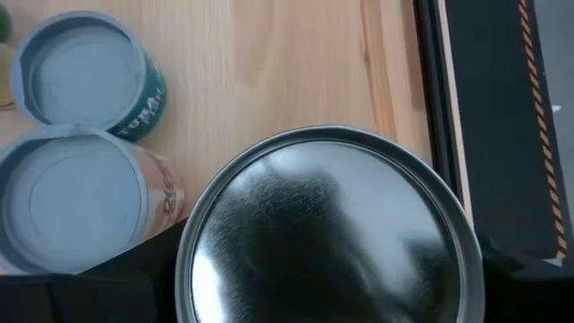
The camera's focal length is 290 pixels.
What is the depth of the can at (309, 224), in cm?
6.6
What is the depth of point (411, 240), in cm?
6.6
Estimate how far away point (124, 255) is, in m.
0.07
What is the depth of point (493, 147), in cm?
115.9
